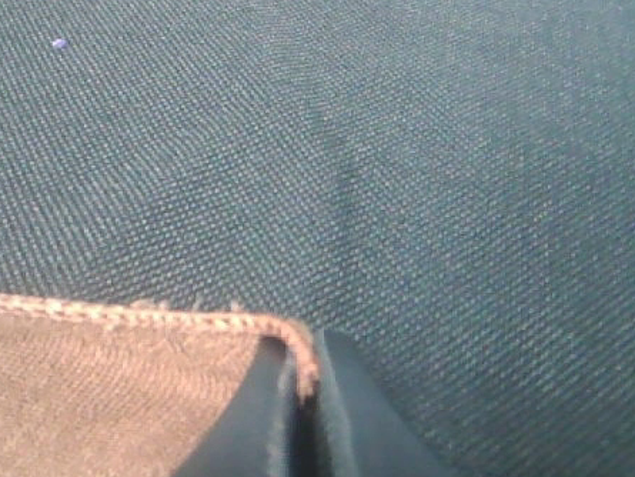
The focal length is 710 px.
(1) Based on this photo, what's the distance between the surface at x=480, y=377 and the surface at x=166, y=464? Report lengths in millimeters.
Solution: roughly 64 millimeters
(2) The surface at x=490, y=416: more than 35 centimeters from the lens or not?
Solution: no
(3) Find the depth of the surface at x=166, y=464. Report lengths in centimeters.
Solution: roughly 14.0 centimeters
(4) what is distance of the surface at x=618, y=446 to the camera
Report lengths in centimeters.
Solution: roughly 14.4 centimeters
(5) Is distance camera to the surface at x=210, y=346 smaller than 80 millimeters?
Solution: no
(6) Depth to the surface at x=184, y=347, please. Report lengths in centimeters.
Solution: roughly 14.6 centimeters
